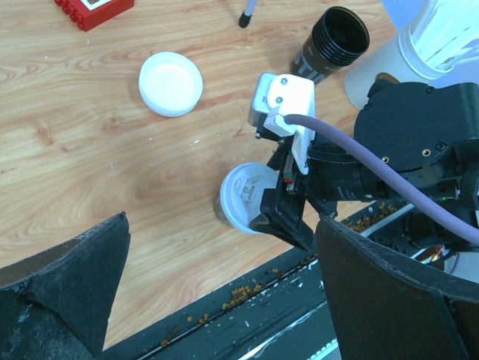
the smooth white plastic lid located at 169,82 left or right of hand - Left
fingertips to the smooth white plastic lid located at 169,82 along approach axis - 341 mm
